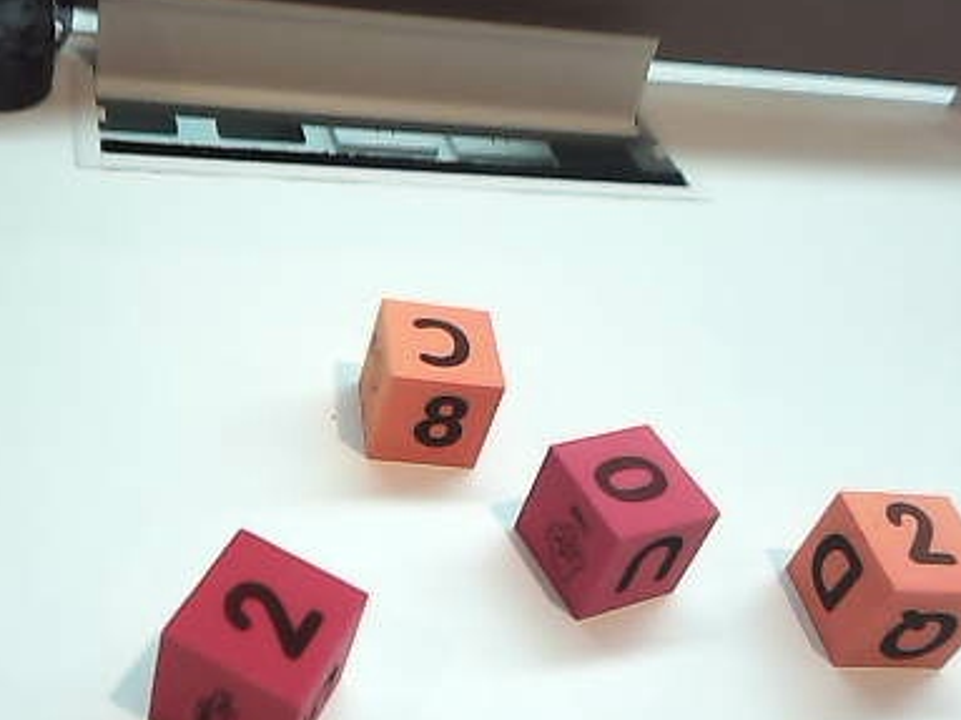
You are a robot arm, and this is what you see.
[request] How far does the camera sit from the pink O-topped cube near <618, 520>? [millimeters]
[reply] roughly 428 mm
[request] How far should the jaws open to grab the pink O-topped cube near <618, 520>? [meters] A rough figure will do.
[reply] roughly 0.07 m
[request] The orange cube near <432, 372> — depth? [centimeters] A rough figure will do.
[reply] roughly 47 cm
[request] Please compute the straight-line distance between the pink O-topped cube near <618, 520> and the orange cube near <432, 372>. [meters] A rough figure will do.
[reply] roughly 0.10 m
